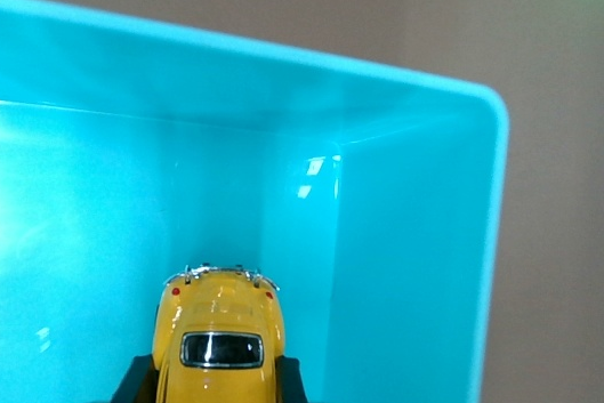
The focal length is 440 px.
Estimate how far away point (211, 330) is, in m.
0.142
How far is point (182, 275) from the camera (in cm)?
16.4
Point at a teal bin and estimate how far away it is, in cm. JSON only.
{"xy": [70, 153], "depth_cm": 19.3}
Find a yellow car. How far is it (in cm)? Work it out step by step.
Pixel: (219, 327)
Opposite edges: (159, 374), (274, 378)
Apparent span = sqrt((274 - 159)^2 + (378 - 374)^2) = 115 px
Physical span: about 3.7 cm
Depth = focal length * physical span / apparent span = 440 * 3.7 / 115 = 14.2 cm
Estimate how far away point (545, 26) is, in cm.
26.1
